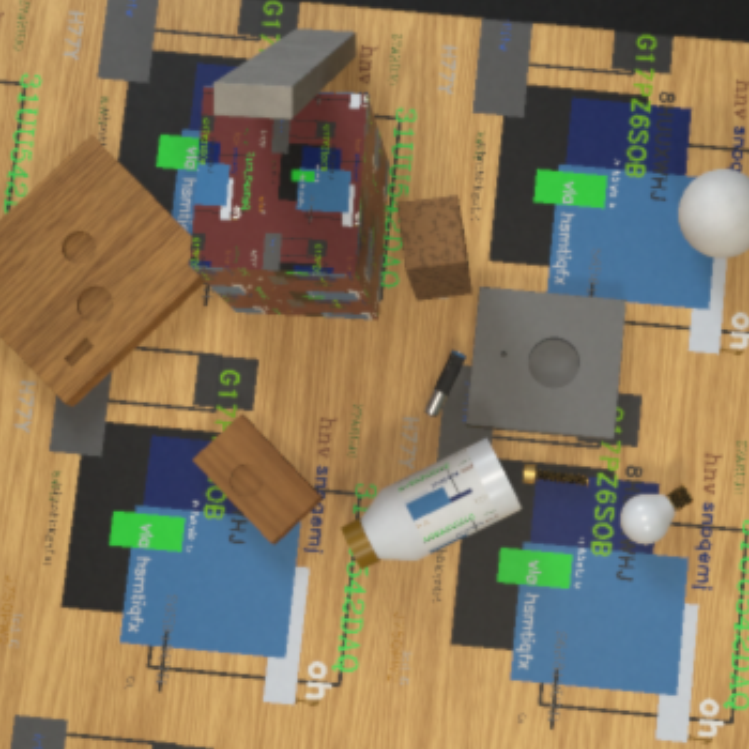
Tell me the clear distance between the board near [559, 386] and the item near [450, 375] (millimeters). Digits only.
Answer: 4
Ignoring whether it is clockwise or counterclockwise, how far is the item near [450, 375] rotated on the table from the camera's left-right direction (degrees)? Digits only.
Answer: 64
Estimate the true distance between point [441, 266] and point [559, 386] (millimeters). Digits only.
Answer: 130
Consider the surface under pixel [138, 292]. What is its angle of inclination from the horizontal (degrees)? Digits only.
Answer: 0
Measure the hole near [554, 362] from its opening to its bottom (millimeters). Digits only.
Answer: 10
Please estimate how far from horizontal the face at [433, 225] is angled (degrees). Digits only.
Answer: 0
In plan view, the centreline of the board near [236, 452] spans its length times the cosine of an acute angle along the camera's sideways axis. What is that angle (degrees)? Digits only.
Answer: 47
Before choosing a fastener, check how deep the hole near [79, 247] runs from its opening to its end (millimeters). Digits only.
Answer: 6
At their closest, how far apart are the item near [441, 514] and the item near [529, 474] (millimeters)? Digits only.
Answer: 9
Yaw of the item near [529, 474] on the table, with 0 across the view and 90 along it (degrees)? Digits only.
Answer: 8
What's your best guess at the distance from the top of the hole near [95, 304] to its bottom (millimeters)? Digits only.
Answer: 6
